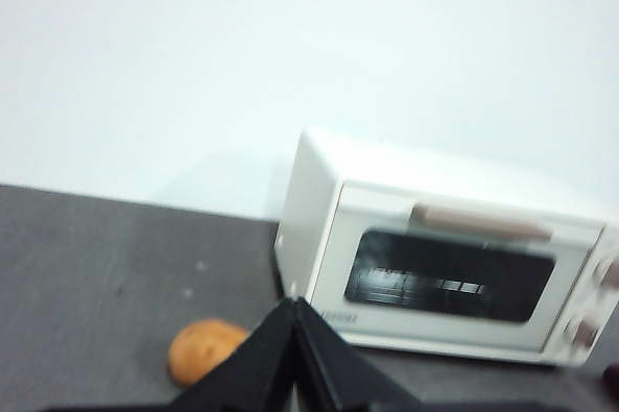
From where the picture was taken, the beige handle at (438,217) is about 442 mm away.
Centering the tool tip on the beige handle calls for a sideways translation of 135 mm right.
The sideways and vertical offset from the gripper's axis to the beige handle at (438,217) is 135 mm right and 84 mm down.
